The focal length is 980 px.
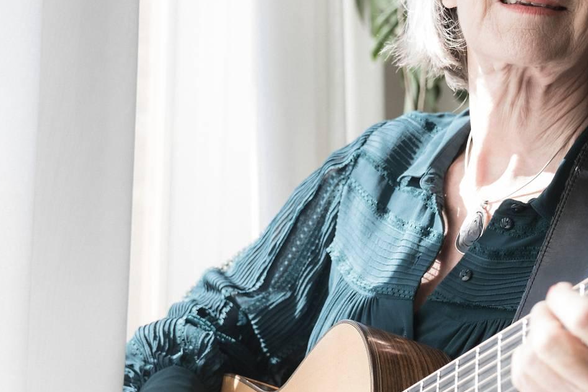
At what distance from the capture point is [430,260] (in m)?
1.13

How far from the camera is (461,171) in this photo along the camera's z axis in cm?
127

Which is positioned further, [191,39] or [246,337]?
[191,39]

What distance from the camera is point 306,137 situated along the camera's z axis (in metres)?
1.77

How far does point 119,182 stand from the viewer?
3.80 ft

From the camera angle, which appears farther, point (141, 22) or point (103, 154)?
point (141, 22)

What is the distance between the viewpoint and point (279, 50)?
170 cm

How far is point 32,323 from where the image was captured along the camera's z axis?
1.06 meters

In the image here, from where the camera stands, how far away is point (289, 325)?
1319mm

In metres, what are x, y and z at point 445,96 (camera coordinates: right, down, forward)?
(0.39, -0.25, 2.48)

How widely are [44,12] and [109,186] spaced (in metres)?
0.20

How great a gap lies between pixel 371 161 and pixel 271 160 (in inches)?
16.5

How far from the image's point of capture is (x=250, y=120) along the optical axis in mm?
1734

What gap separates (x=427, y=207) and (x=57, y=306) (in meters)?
0.44

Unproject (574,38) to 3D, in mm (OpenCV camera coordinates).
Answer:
(331, -187, 1132)

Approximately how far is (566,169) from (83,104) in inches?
21.2

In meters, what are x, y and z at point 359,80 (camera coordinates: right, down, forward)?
(0.15, -0.26, 2.22)

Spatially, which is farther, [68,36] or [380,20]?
[380,20]

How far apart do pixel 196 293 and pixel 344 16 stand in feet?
3.04

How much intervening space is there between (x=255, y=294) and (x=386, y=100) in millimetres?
1353

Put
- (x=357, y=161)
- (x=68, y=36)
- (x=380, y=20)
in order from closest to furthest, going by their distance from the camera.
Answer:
(x=68, y=36), (x=357, y=161), (x=380, y=20)

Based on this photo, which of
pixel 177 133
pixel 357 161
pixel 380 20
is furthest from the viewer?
pixel 380 20

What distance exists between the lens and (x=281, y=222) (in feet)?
4.40
